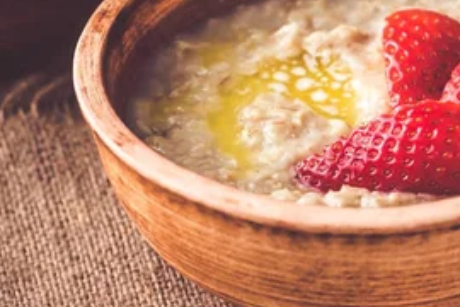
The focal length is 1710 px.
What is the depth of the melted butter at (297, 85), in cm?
45.3
